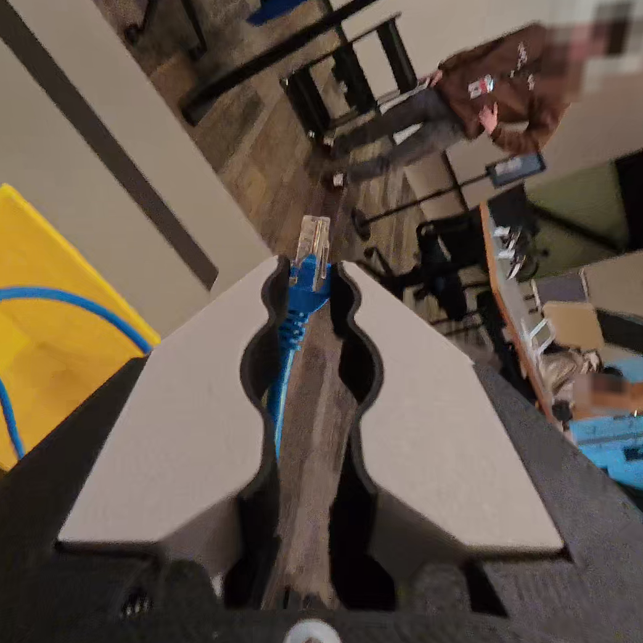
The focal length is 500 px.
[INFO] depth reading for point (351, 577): 43 cm
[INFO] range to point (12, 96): 48 cm
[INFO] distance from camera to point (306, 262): 14 cm
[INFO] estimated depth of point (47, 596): 6 cm
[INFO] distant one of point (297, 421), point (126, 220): point (297, 421)
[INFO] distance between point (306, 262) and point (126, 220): 50 cm
